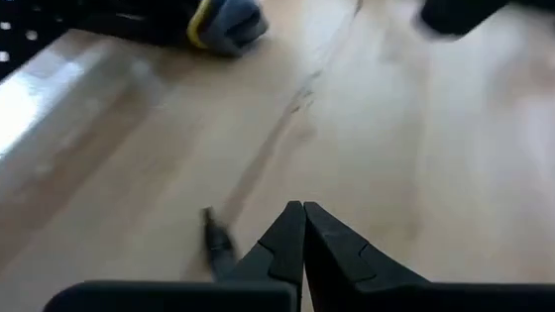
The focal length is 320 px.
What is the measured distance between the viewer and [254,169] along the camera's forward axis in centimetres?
19.3

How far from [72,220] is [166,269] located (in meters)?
0.058

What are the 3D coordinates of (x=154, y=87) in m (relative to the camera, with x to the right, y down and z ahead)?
(-0.090, -0.050, 0.234)

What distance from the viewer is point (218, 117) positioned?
0.219 metres

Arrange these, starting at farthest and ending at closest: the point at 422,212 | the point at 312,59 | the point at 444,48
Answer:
the point at 444,48
the point at 312,59
the point at 422,212

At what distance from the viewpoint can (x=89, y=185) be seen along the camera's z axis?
0.177m

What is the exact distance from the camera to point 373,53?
28.5 cm

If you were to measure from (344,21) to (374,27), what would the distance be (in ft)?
0.097

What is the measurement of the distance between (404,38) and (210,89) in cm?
19.5

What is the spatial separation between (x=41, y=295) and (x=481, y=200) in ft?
0.771

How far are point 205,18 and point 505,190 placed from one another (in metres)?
0.237

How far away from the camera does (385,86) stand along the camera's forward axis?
25.5 centimetres

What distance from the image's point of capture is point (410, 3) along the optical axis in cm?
35.8

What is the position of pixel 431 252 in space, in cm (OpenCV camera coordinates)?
(8.1, 5.1, 16.7)

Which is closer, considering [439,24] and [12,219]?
[439,24]

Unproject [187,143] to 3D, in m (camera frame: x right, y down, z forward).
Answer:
(-0.056, -0.008, 0.202)

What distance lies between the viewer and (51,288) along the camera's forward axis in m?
0.141

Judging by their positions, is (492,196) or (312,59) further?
(312,59)

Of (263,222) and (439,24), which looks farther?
(263,222)

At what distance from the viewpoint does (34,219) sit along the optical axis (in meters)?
0.161

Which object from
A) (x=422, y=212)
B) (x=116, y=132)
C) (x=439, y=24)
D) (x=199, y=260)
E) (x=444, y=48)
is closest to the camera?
(x=439, y=24)

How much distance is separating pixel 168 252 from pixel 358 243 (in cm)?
11.2

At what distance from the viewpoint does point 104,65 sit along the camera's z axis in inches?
9.69
